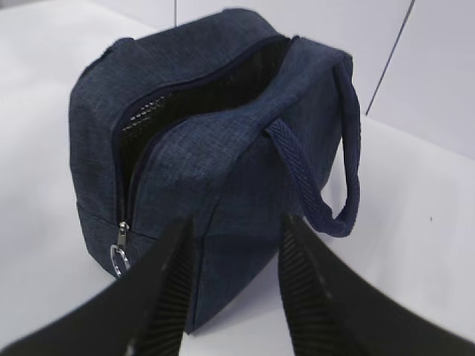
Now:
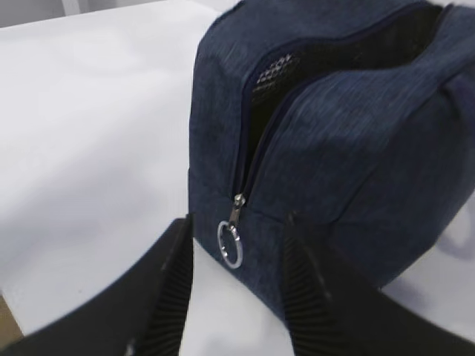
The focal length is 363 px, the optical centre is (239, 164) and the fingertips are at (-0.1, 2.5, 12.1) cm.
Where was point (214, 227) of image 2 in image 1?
[107, 250]
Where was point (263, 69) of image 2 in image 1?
[128, 118]
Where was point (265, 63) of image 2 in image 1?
[129, 113]
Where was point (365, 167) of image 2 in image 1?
[213, 197]
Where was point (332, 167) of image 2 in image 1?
[189, 199]
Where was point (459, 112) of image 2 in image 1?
[277, 150]
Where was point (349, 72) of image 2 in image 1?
[200, 117]
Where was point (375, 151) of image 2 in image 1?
[217, 186]
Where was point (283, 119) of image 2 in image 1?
[147, 162]
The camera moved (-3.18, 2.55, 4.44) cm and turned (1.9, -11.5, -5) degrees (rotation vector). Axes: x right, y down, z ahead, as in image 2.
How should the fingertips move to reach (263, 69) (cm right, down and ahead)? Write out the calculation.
Match in image 1: (128, 118)
Lens distortion: small
With the camera's turn undone = (128, 118) rotated by (-1.9, 11.5, 5) degrees = (208, 126)
Shift in y = 126 − 69 = 57 px
Pixels from centre = 126 − 164 = -38 px
Depth = (focal length × move down − pixels from centre × move ahead) ÷ shift = (363 × 2.55 − (-38) × 4.44) ÷ 57 = (925.65 − (-168.72)) ÷ 57 = 1094.37 ÷ 57 = 19.2 cm
Right of the camera = (x − centre x) × depth ÷ focal length = (263 − 239) × 19.2 ÷ 363 = 1.3 cm
Down from the camera = (y − centre y) × depth ÷ focal length = (69 − 164) × 19.2 ÷ 363 = -5.0 cm
Offset = (right, down, depth) − fingertips = (1.3, -5.0, 19.2) − (-0.1, 2.5, 12.1) = (1.4, -7.5, 7.1) cm
Between the fingers? no
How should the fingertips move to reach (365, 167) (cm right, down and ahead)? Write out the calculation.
Match in image 1: (213, 197)
Lens distortion: small
With the camera's turn undone = (213, 197) rotated by (-1.9, 11.5, 5) degrees = (283, 210)
Shift in x = 283 − 365 = -82 px
Pixels from centre = 283 − 239 = 44 px
Depth = (focal length × move right − pixels from centre × move ahead) ÷ shift = (363 × (-3.18) − 44 × 4.44) ÷ (-82) = (-1154.34 − 195.36) ÷ (-82) = -1349.7 ÷ (-82) = 16.5 cm
Right of the camera = (x − centre x) × depth ÷ focal length = (365 − 239) × 16.5 ÷ 363 = 5.7 cm
Down from the camera = (y − centre y) × depth ÷ focal length = (167 − 164) × 16.5 ÷ 363 = 0.1 cm
Offset = (right, down, depth) − fingertips = (5.7, 0.1, 16.5) − (-0.1, 2.5, 12.1) = (5.8, -2.4, 4.4) cm
Between the fingers? no
